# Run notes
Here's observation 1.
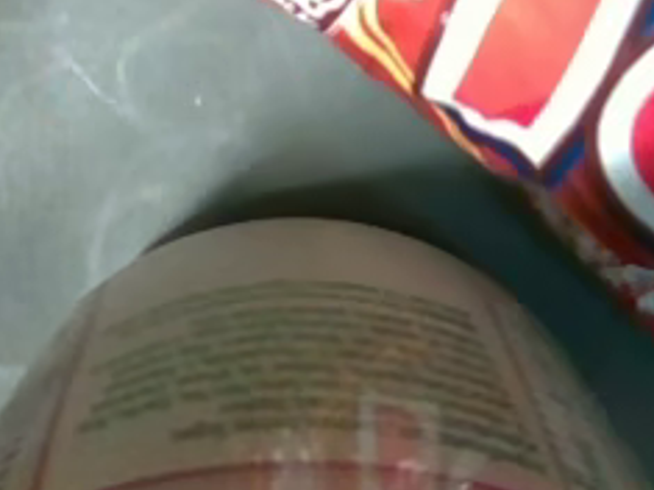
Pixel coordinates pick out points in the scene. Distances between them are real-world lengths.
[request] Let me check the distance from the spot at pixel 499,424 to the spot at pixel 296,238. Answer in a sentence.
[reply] From the spot at pixel 499,424 to the spot at pixel 296,238 it is 0.030 m.
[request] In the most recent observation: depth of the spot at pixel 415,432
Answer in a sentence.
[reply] From the lens, the spot at pixel 415,432 is about 0.068 m away.
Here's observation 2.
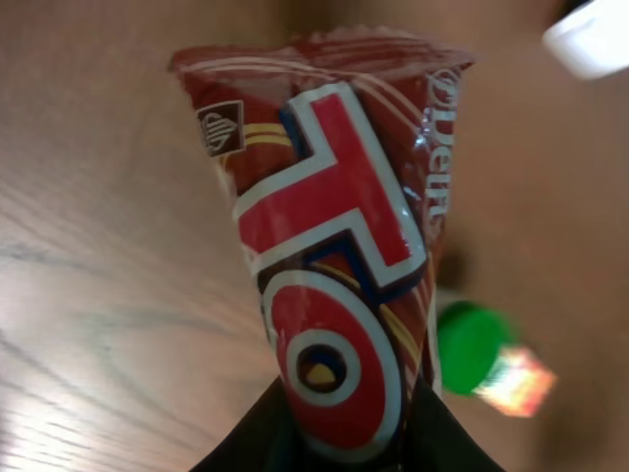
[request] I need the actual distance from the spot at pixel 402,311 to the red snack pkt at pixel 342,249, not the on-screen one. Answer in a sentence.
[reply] Between the spot at pixel 402,311 and the red snack pkt at pixel 342,249, the distance is 0.013 m.
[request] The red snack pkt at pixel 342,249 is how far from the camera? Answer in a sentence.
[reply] The camera is separated from the red snack pkt at pixel 342,249 by 0.065 m.
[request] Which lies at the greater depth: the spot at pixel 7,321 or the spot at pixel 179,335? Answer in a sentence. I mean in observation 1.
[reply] Out of the spot at pixel 7,321 and the spot at pixel 179,335, the one further from the camera is the spot at pixel 7,321.
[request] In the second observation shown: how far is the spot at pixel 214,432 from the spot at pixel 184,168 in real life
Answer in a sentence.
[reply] The 3D distance between the spot at pixel 184,168 and the spot at pixel 214,432 comes to 0.193 m.
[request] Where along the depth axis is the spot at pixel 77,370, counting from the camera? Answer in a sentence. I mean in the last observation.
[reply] The scene depth at the spot at pixel 77,370 is 0.281 m.
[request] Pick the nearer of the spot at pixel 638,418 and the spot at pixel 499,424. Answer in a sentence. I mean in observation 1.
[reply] Of the spot at pixel 638,418 and the spot at pixel 499,424, the one in front from the camera's view is the spot at pixel 499,424.
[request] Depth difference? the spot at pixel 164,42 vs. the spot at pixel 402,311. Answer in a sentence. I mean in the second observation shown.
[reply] The depth of the spot at pixel 164,42 minus the depth of the spot at pixel 402,311 comes out to 0.203 m.
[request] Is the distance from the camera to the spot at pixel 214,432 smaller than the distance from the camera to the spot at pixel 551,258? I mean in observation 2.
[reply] yes
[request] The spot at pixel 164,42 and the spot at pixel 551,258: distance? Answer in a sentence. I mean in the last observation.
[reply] Measured in 3D, the distance from the spot at pixel 164,42 to the spot at pixel 551,258 is 0.398 m.
